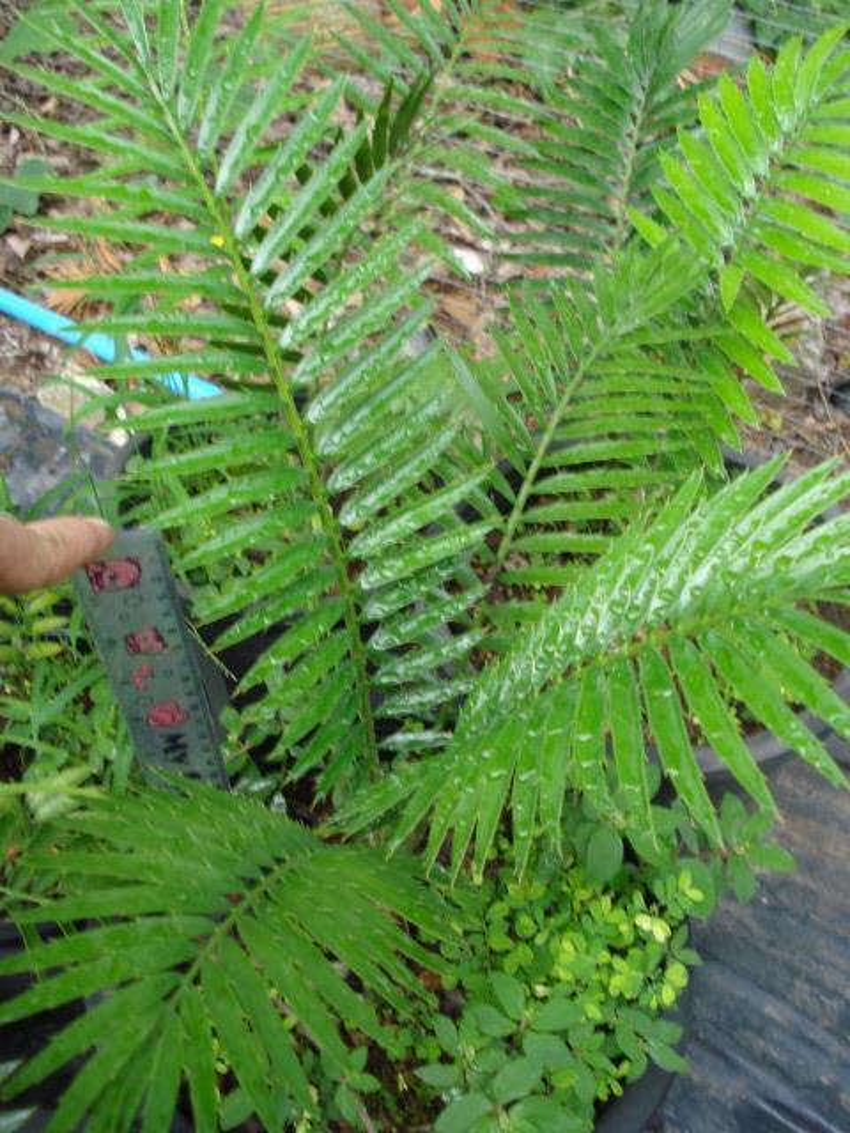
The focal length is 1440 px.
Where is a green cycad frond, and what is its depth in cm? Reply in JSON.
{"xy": [592, 415], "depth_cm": 57.3}
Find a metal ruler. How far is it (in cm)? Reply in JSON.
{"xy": [154, 659], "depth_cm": 50.2}
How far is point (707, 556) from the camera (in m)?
0.429
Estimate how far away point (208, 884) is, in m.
0.436
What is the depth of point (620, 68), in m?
0.590
